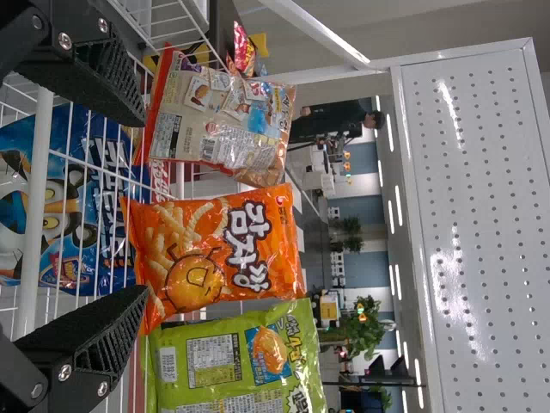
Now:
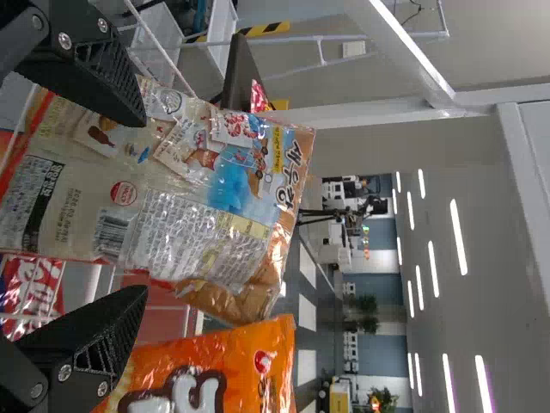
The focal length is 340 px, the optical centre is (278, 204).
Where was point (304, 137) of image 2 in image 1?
[290, 91]
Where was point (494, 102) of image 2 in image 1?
[389, 66]
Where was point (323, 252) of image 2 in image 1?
[307, 179]
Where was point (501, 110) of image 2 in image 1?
[392, 71]
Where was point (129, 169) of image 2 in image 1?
[212, 116]
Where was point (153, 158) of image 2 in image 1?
[222, 110]
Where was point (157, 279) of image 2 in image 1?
[227, 168]
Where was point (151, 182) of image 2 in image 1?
[222, 122]
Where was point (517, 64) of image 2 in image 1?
out of view
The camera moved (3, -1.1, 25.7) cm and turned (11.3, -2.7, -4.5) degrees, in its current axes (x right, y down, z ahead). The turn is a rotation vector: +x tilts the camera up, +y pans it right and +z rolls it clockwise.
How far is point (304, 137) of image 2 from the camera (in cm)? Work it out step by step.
Match in image 1: (290, 91)
Lens distortion: small
Corrected for the turn = (290, 91) rotated by (-11.3, 2.7, 4.5) degrees = (311, 163)
Shift in y = 163 - 137 = 26 px
Pixels from centre = 163 - 204 = -41 px
Depth = (focal length * move down - pixels from centre * move ahead) / shift = (340 * (-1.1) - (-41) * 25.7) / 26 = (-374 - (-1053.7)) / 26 = 679.7 / 26 = 26.1 cm
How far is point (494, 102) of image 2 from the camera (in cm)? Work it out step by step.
Match in image 1: (389, 66)
Lens distortion: small
Corrected for the turn = (389, 66) rotated by (-11.3, 2.7, 4.5) degrees = (408, 147)
Shift in x = 408 - 494 = -86 px
Pixels from centre = 408 - 278 = 130 px
Depth = (focal length * move right - pixels from centre * move ahead) / shift = (340 * 3 - 130 * 25.7) / (-86) = (1020 - 3341) / (-86) = -2321 / (-86) = 27.0 cm
